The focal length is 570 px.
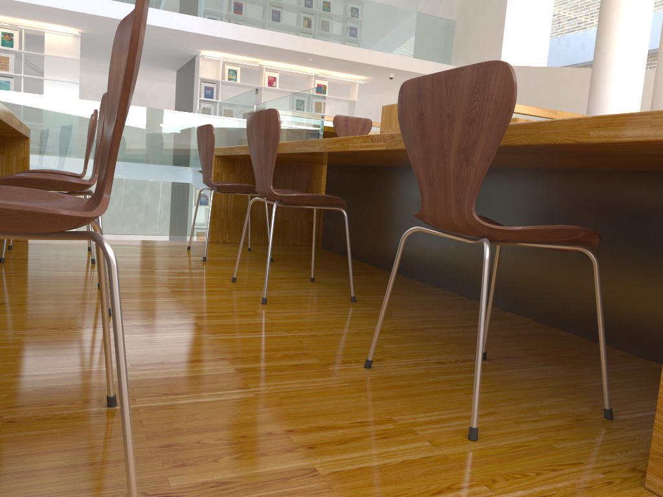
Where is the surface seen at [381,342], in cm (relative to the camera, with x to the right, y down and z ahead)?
(15, 27, 167)

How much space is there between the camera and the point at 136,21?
649 millimetres

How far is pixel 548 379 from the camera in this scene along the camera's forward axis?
1.45 meters

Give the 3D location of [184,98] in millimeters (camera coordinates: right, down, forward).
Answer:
(-2651, -2710, 10335)

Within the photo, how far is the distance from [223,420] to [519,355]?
3.09ft

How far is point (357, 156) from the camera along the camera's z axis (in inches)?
89.7

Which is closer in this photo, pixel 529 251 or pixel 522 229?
pixel 522 229

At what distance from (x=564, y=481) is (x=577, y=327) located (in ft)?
3.66

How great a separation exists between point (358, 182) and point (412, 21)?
22.8 feet

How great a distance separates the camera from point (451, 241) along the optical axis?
258 centimetres

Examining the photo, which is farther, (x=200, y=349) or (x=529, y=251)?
(x=529, y=251)

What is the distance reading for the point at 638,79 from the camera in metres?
4.91

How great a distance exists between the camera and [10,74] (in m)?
8.10

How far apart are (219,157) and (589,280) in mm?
2446

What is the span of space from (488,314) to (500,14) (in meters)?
8.41

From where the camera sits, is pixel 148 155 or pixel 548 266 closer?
pixel 548 266

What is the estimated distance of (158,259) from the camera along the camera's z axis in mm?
2874

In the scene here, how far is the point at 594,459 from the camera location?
102 centimetres

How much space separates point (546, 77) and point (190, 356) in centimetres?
790

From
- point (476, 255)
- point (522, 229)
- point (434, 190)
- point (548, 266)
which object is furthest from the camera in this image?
point (476, 255)

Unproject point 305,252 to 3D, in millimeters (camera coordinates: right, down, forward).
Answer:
(-159, 26, 3580)

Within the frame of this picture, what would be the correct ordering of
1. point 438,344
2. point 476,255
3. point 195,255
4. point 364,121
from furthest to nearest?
point 364,121
point 195,255
point 476,255
point 438,344

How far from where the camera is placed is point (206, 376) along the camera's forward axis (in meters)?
1.28
